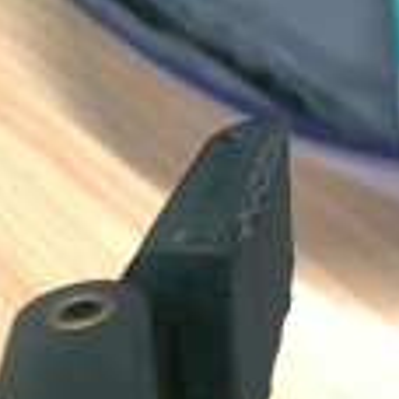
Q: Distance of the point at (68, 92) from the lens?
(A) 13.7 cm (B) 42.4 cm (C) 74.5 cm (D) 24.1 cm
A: (D) 24.1 cm
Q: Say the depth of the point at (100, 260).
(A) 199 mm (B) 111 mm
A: (A) 199 mm
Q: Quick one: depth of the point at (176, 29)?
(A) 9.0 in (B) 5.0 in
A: (A) 9.0 in
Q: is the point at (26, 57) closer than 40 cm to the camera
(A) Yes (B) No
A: (A) Yes
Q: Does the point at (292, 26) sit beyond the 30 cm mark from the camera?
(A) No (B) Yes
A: (A) No
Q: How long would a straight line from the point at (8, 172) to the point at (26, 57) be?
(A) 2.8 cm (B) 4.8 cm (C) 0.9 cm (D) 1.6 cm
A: (B) 4.8 cm
